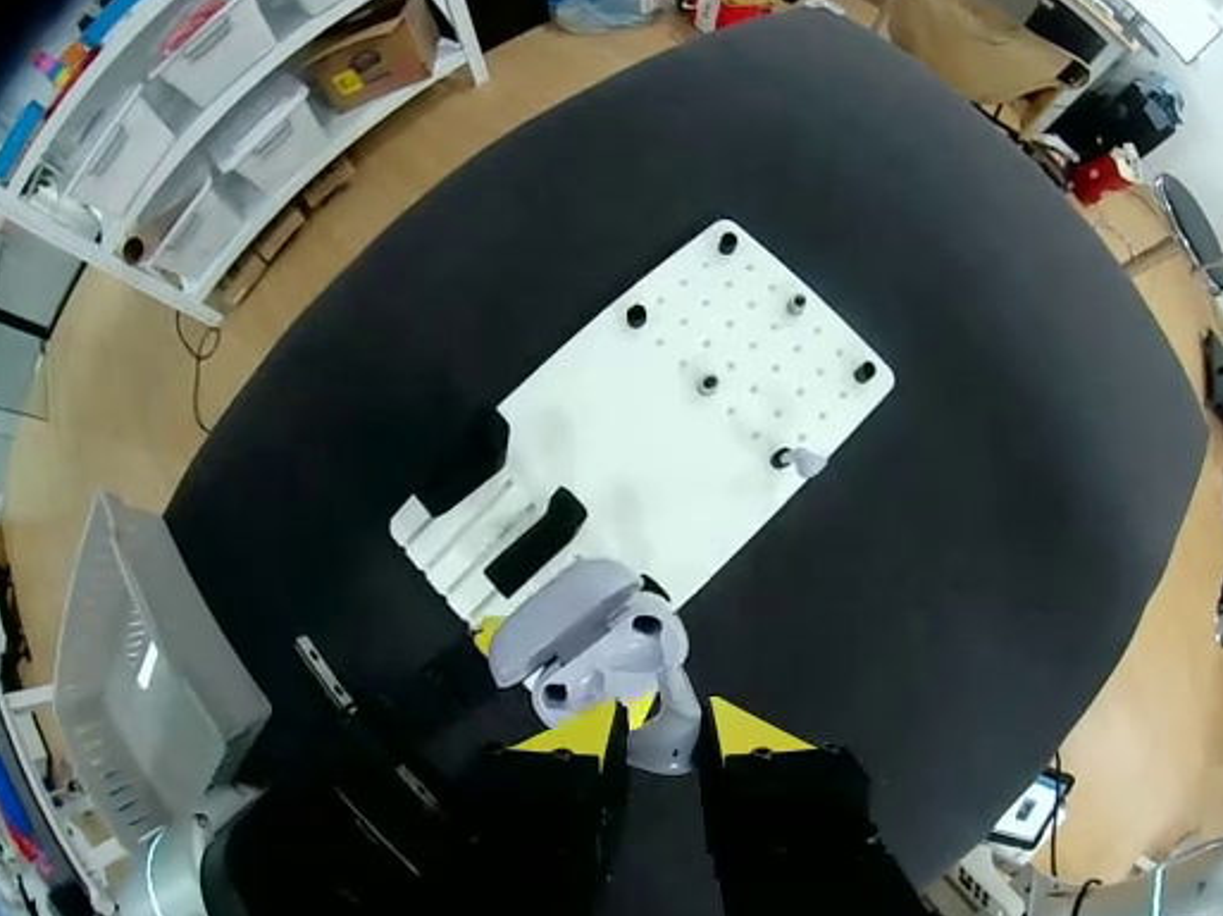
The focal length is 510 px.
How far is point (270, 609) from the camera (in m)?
0.27
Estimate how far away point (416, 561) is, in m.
0.27
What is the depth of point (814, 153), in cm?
30.5
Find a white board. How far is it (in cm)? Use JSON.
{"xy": [618, 421], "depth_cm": 28.4}
